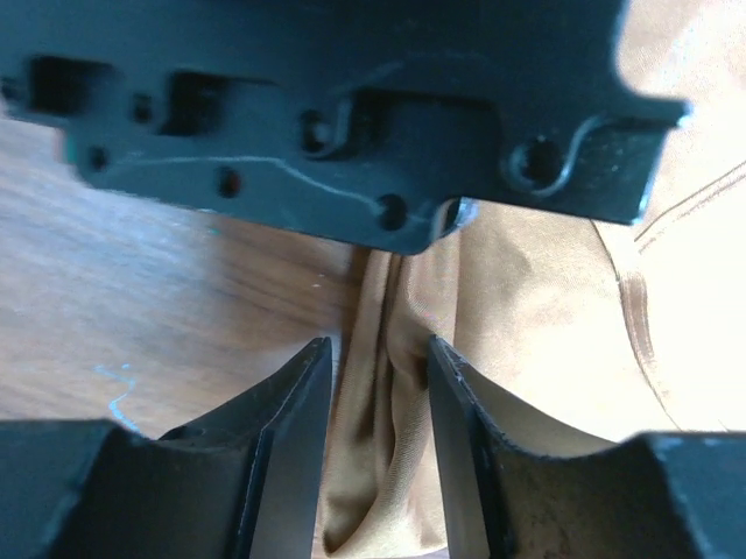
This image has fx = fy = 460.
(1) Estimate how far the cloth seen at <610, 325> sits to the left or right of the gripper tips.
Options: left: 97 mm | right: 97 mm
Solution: right: 97 mm
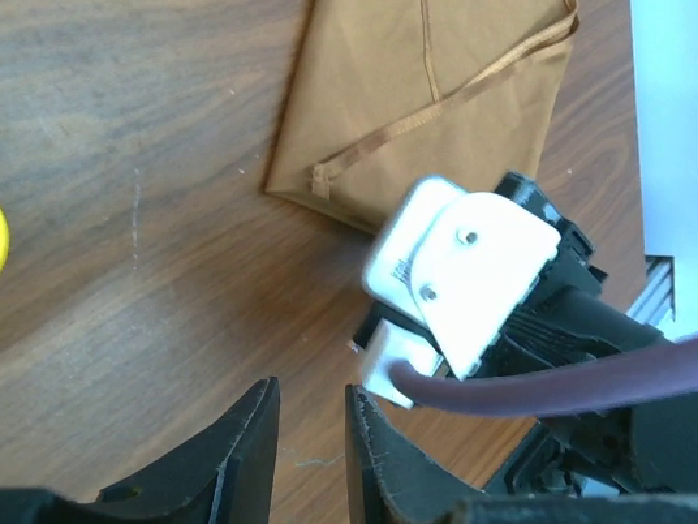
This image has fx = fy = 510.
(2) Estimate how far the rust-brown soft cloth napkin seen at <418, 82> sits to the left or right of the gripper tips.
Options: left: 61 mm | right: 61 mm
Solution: right: 61 mm
